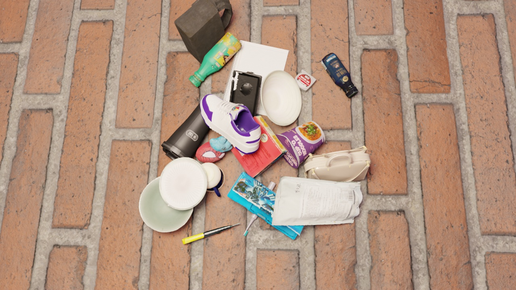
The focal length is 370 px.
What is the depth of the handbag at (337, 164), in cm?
107.9
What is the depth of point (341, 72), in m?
1.19
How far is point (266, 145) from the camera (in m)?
1.13
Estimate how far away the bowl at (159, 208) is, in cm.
114.9
